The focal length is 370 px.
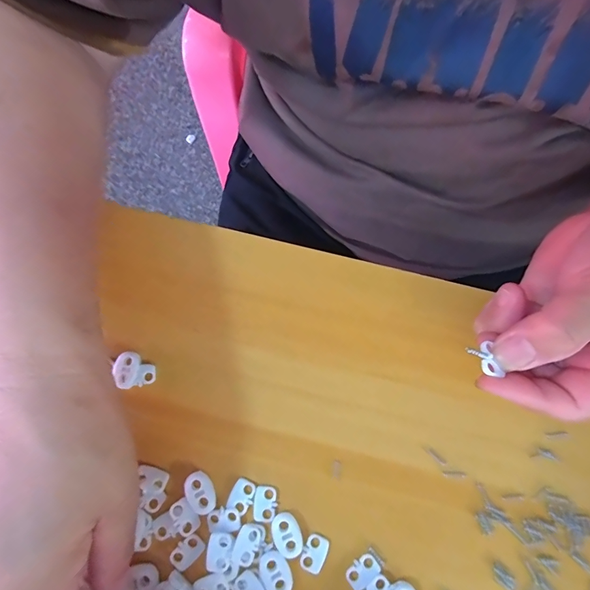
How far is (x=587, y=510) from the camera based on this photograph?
211 mm

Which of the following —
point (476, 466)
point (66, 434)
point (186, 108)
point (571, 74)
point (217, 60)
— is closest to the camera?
point (66, 434)

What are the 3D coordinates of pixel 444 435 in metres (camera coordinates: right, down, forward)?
(0.088, 0.083, 0.220)

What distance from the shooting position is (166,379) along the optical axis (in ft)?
0.753

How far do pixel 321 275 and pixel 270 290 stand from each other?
0.035 meters

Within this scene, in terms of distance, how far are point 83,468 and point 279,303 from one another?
0.449ft

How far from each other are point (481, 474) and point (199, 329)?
189mm

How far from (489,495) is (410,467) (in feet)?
0.151

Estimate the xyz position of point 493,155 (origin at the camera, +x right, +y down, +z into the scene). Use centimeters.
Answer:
(12.4, -8.7, 23.2)

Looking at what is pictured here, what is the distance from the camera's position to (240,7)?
20.3 cm

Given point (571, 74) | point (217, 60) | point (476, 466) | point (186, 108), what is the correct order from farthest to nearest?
1. point (186, 108)
2. point (217, 60)
3. point (476, 466)
4. point (571, 74)

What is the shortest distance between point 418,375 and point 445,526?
0.271ft

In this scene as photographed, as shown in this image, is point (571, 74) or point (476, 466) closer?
point (571, 74)

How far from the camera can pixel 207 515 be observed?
0.208 meters

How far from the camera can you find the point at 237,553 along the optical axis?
0.198 metres

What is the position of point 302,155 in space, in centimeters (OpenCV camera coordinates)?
(0.6, -11.1, 29.6)

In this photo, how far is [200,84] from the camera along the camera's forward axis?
1.277 ft

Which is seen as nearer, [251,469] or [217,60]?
[251,469]

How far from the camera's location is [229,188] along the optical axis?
382 mm

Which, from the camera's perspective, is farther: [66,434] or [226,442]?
[226,442]

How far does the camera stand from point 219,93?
0.395 m

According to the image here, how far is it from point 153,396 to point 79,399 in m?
0.069

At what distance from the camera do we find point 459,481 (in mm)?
213
